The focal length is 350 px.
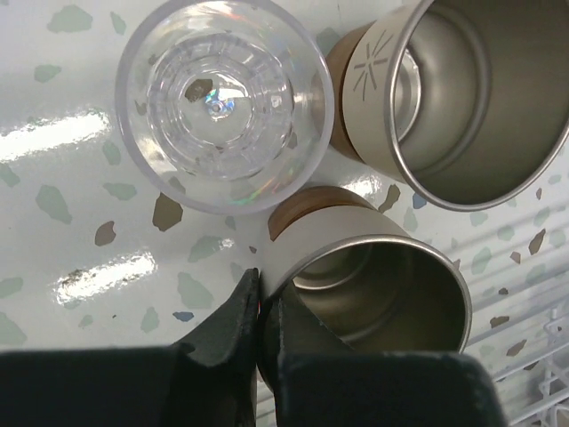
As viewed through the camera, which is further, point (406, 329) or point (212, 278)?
point (212, 278)

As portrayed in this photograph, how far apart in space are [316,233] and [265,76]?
0.298ft

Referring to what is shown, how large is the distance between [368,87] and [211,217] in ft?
0.344

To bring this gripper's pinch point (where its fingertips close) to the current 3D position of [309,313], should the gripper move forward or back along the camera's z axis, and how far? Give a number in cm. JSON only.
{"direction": "back", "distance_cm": 5.2}

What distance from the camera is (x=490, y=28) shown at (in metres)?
0.132

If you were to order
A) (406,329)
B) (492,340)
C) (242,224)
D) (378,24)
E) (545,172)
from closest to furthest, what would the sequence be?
(378,24), (406,329), (242,224), (545,172), (492,340)

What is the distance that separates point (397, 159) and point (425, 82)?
0.331ft

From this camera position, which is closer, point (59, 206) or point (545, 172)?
point (59, 206)

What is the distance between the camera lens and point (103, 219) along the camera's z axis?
0.168 metres

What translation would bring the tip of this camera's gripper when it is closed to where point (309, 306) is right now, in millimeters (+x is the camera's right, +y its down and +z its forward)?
(18, 21, 25)

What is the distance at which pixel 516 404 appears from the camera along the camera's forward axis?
12.22 inches

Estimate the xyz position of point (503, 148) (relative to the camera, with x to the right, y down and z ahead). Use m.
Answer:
(0.087, -0.028, 0.140)

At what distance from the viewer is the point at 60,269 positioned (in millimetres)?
169

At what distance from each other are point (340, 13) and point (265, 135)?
0.070 meters

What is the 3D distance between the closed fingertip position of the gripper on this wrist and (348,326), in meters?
0.048

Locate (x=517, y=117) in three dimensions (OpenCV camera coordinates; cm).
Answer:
(9.2, -4.0, 13.8)

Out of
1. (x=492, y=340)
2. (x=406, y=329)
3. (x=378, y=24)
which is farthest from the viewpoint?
(x=492, y=340)

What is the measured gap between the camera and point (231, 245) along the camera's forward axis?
19.0 centimetres

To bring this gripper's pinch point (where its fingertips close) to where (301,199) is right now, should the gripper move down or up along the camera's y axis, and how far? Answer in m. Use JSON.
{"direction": "up", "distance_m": 0.032}

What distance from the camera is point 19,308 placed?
169 millimetres

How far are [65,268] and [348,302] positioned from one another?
14.1 cm

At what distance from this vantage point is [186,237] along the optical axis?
0.595 ft

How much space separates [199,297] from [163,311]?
0.021m

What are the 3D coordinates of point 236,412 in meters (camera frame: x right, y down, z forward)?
(-0.009, 0.032, 0.055)

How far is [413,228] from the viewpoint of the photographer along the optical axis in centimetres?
22.0

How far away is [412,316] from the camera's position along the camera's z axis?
0.150 meters

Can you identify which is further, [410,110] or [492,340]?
[492,340]
